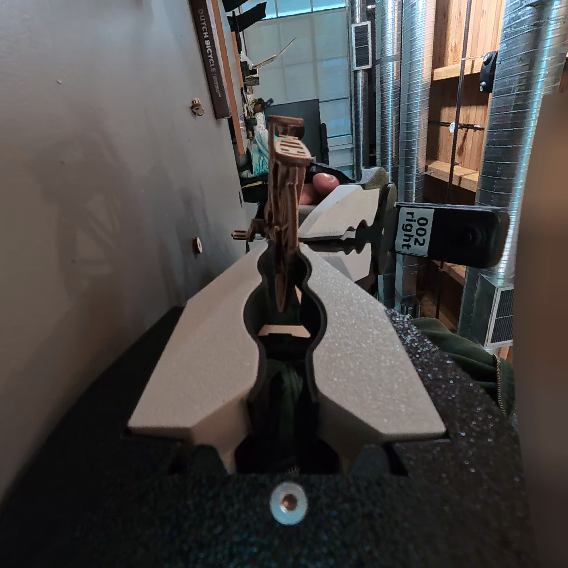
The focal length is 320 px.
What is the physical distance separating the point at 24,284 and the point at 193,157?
0.214 m

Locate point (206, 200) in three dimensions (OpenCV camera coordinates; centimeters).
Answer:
(-6.8, -7.3, 27.8)

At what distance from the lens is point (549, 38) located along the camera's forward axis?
2.060 meters

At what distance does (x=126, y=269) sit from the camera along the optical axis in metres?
0.114

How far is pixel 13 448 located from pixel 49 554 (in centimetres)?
2.3

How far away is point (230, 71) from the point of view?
152.3cm

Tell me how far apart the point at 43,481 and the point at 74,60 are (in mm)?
117

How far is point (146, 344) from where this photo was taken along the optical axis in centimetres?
8.3

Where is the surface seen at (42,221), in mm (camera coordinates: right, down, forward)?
(-57, -15, 76)

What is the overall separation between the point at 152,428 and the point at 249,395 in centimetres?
2.0

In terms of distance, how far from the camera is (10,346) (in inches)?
2.46

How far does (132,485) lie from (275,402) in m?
0.215

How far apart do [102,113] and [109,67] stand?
0.091 ft

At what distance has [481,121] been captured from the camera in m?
3.947

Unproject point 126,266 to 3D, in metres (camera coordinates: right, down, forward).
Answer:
(-0.056, -0.006, 0.115)

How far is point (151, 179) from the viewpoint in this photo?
0.154 m

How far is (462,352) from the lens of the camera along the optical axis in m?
0.391

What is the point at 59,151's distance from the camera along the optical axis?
8.7cm
